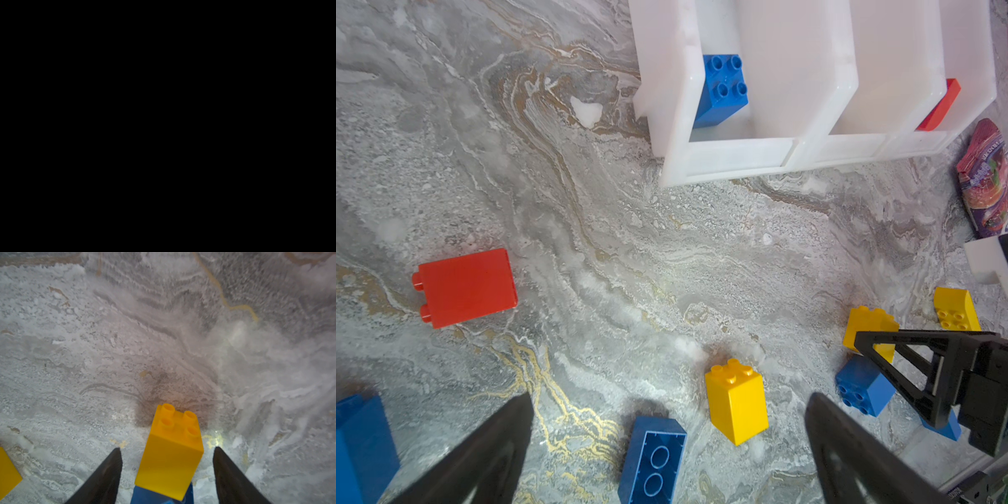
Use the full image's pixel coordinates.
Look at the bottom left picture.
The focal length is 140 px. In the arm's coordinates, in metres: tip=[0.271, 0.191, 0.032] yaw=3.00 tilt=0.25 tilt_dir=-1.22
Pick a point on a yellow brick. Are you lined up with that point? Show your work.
Yellow brick: pixel (172, 455)
Where the gripper would land: (164, 455)
Error right in the image ≈ 0.006 m
Error up in the image ≈ 0.011 m
Image right, in the arm's axes = (cos(yaw), sin(yaw)) = (cos(3.00), sin(3.00)) = (-0.990, 0.141)
Image up, in the arm's axes = (-sin(yaw), cos(yaw)) = (-0.141, -0.990)
Move = error right × image right + error up × image up = 0.006 × (-0.990, 0.141) + 0.011 × (-0.141, -0.990) = (-0.007, -0.010) m
Target = tip + move = (0.271, 0.191) + (-0.007, -0.010) = (0.264, 0.181) m
Length of the move = √((-0.007)² + (-0.010)²) = 0.012 m
Lined up (within 0.02 m)? 0.012 < 0.02, so yes
